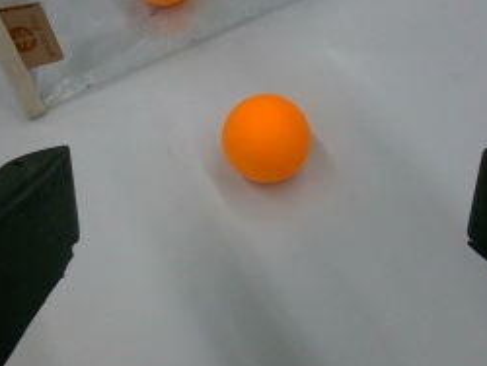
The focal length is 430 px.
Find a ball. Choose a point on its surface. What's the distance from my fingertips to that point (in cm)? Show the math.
Where the fingertips would meet: pixel (270, 162), depth ≈ 11.2 cm
Ball: pixel (265, 139), depth ≈ 17.7 cm
Ahead = object depth − fingertip depth = 17.7 − 11.2 = 6.5 cm
Right of the fingertips ≈ 0.3 cm
Down from the fingertips ≈ -0.6 cm
Straight-line distance = √(ahead² + right² + down²) = √(6.5² + 0.3² + (-0.6)²) = 6.5 cm
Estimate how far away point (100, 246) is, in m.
0.188
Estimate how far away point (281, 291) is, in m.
0.179
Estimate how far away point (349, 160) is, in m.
0.208
